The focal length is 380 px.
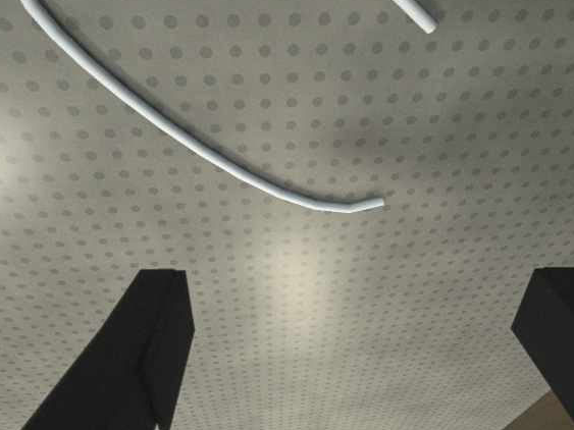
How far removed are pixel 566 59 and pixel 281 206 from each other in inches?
6.62

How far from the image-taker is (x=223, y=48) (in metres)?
0.169

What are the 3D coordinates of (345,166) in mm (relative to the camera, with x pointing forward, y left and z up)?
(224, -34, 28)

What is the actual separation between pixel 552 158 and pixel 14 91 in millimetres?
296

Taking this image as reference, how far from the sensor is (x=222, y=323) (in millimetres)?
328

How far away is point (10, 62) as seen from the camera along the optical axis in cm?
16.2

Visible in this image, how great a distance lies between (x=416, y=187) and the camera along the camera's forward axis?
243 millimetres

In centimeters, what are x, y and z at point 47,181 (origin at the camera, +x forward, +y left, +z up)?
(20.7, 13.0, 1.8)

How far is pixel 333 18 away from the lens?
16.5 centimetres

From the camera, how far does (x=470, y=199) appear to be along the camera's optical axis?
0.840 ft

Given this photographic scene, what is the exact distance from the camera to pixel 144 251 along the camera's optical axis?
25.4 centimetres

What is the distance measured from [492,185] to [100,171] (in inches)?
9.38

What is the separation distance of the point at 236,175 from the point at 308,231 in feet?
0.236

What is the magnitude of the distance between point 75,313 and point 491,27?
32.4cm

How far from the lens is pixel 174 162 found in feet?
0.682

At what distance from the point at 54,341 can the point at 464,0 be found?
0.366 m

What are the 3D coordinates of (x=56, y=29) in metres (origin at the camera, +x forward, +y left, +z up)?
(0.151, 0.092, 0.074)

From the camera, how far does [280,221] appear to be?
0.250 meters
